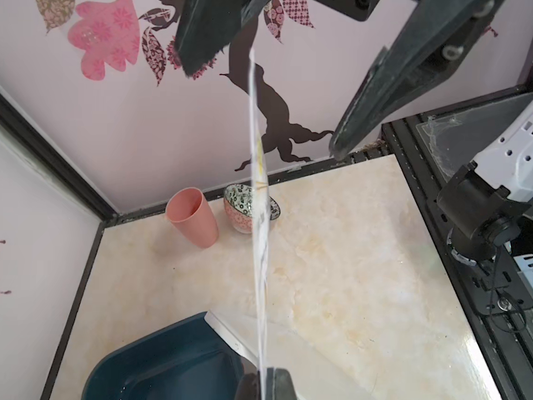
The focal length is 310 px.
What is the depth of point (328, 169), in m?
0.70
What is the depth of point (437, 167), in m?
0.59
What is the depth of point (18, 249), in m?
0.61
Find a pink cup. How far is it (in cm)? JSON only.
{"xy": [205, 229], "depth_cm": 60.8}
